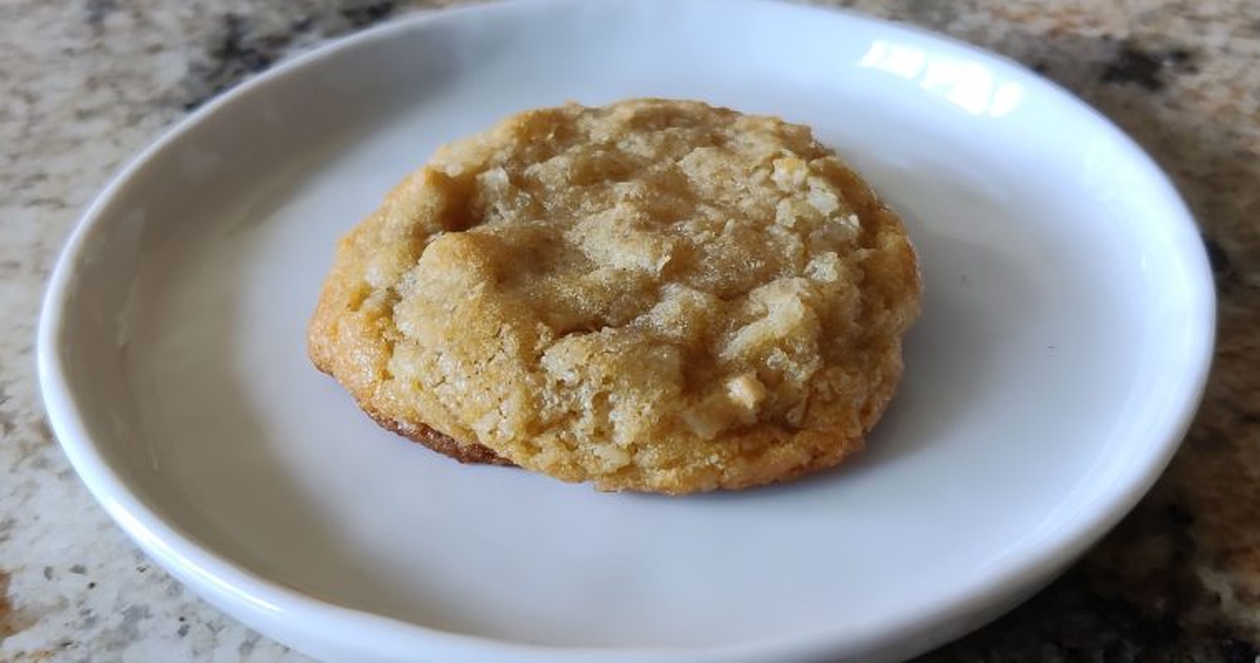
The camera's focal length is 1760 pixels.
End to end, the cookie located at (627, 299) spans about 7.8 cm.
